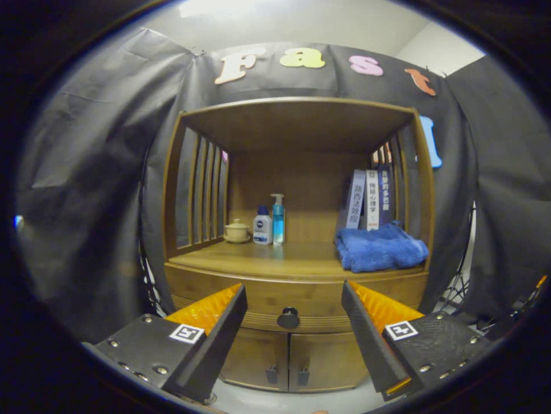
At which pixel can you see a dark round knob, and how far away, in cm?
(287, 318), 25.5 cm

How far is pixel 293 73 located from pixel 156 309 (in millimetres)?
1525

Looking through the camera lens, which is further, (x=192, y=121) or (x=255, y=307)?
(x=192, y=121)

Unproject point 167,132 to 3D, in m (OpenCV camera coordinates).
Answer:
(-0.500, -0.389, 0.692)

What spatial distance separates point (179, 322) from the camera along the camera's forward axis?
0.076 meters

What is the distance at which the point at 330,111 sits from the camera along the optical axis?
1.192 ft

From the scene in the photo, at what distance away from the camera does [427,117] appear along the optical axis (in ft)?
1.989

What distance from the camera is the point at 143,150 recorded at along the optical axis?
2.170 feet

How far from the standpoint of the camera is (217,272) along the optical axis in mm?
329

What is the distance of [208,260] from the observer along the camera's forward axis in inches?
15.22

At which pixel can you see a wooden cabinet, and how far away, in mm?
(298, 271), 335 mm

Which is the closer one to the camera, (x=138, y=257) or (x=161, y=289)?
(x=138, y=257)

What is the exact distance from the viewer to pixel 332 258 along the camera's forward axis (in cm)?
41.9

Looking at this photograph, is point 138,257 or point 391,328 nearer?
point 391,328

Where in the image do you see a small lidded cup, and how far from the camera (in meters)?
(237, 231), 0.606 meters

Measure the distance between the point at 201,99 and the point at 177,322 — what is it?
99.7cm

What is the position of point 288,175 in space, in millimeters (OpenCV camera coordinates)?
(49, -138, 698)

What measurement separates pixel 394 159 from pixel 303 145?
0.309m

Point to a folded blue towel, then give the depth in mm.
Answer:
(379, 249), 294 mm

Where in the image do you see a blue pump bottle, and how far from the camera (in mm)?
(279,219), 620 mm

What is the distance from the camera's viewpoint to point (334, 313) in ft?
0.917

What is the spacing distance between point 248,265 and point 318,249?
0.761ft
